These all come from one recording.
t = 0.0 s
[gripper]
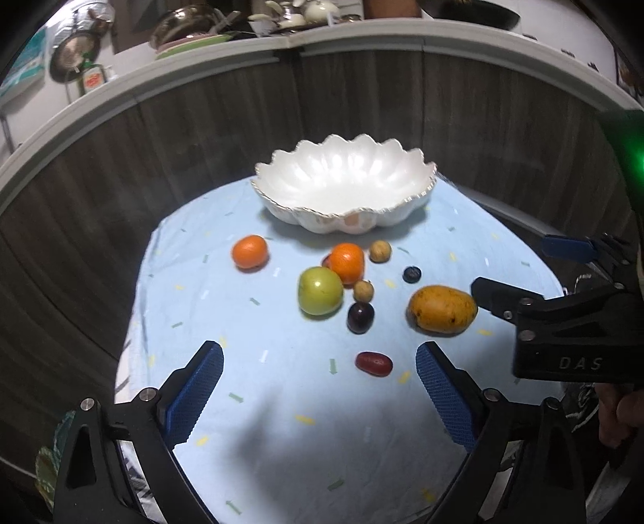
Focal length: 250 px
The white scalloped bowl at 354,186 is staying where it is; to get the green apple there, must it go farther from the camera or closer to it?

farther

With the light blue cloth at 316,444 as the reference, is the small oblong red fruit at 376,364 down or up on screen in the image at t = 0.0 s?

up

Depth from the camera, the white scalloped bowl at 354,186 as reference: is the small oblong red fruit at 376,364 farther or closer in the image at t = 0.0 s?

closer

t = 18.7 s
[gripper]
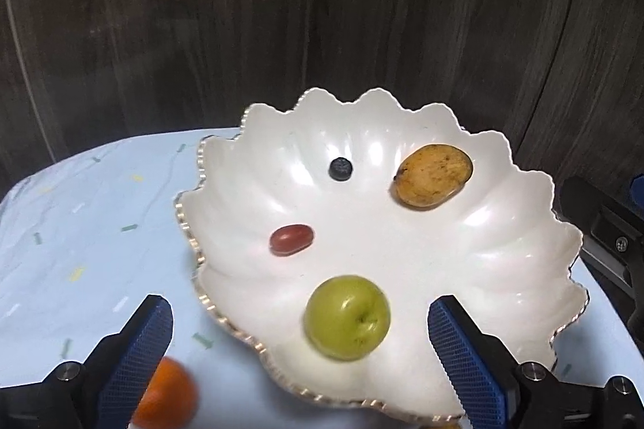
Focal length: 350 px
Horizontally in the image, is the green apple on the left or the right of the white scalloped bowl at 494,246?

left

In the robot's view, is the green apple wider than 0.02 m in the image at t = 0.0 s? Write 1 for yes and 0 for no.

1

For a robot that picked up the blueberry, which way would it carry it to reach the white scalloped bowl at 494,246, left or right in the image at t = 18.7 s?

right

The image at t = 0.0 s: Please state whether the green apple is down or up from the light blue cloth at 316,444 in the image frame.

up

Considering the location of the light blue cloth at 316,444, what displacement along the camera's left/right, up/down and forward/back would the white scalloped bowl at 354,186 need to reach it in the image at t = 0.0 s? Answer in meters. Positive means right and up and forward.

[-0.064, -0.291, -0.253]

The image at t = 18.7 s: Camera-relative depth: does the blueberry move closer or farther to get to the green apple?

closer

